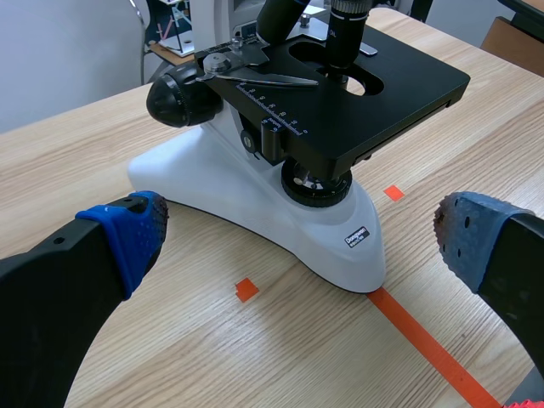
The point at [336, 331] has a depth from the camera of 30.0 cm.
The point at [110, 258] has a depth from the camera of 9.0 cm.
The point at [59, 198] has a depth from the camera of 38.8 cm.
